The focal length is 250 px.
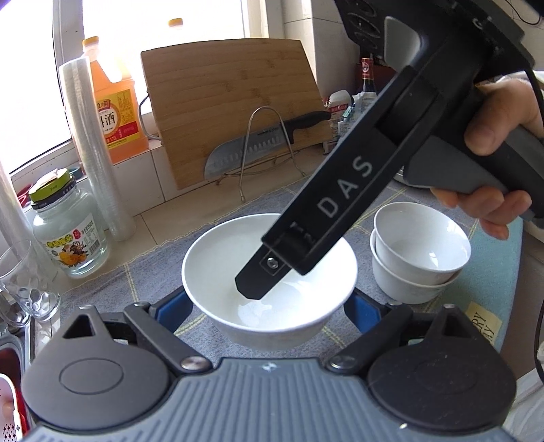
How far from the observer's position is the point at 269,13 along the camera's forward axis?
1.585 feet

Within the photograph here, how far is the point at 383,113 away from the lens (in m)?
0.062

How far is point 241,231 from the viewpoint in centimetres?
19.5

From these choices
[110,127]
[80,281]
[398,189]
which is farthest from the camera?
[398,189]

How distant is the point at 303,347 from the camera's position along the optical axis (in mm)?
211

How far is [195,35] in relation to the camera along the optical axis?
19.40 inches

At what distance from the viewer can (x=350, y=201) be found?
0.068m

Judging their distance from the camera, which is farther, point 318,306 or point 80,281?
point 80,281

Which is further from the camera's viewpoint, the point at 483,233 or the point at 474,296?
the point at 483,233

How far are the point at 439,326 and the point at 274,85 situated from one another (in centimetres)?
48.6

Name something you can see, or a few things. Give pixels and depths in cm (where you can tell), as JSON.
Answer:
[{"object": "orange bottle", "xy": [115, 119], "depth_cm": 34.0}, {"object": "glass jar", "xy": [68, 231]}, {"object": "cutting board", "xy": [231, 101], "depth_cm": 39.7}, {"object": "glass mug", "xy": [24, 282]}, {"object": "white bowl", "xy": [235, 272]}]

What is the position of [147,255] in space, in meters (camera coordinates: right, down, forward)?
(-0.174, 0.039, 0.330)

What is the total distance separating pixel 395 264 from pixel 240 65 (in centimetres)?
41.8

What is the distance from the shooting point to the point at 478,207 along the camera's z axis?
0.100 metres

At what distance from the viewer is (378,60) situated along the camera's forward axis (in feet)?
1.912

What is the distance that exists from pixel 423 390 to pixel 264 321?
12.8 centimetres

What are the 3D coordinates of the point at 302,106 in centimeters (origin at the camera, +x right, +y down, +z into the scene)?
(6.8, -25.2, 47.8)

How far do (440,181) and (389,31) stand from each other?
7.9 centimetres
